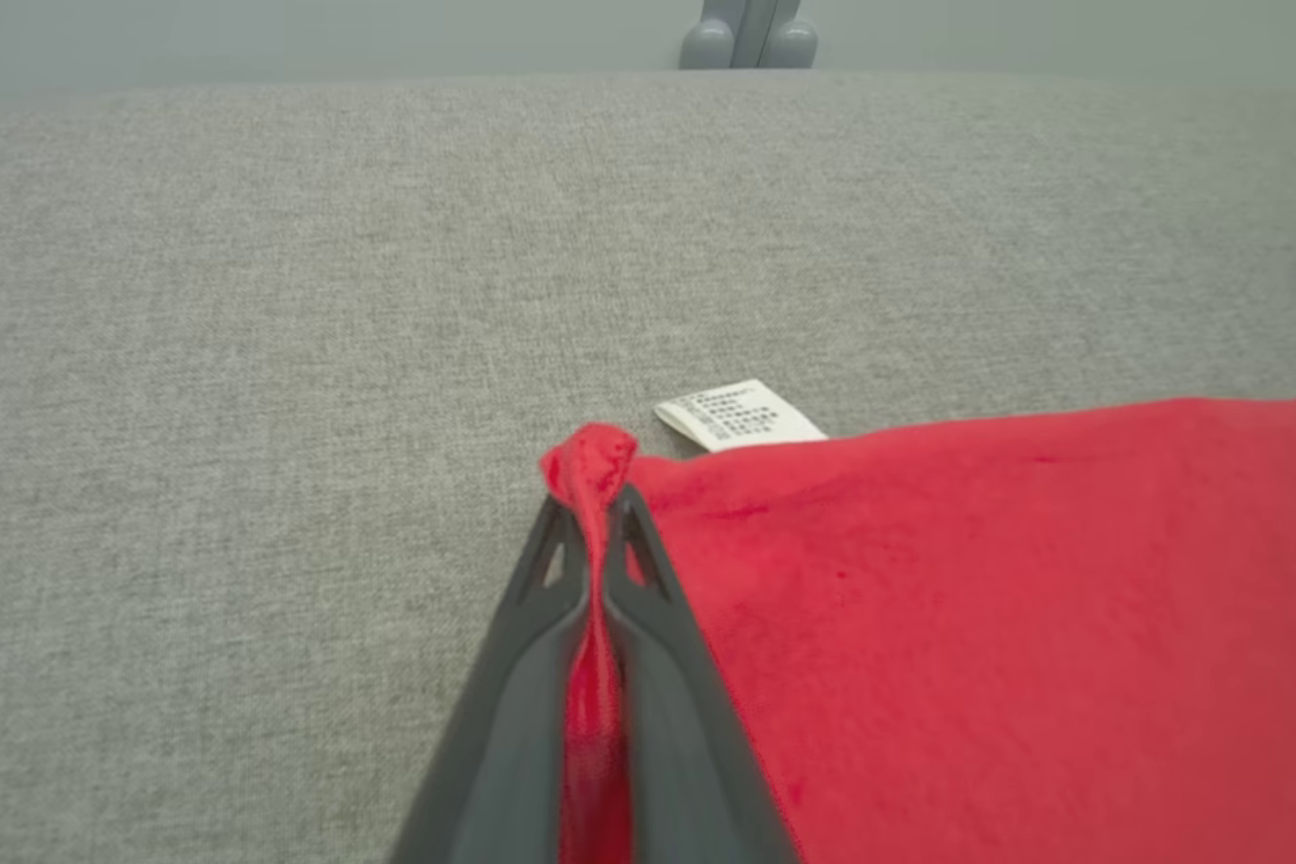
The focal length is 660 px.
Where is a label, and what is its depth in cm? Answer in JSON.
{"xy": [727, 417], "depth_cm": 14.0}
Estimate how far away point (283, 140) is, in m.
0.188
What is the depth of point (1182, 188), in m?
0.203
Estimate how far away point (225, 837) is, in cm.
10.0
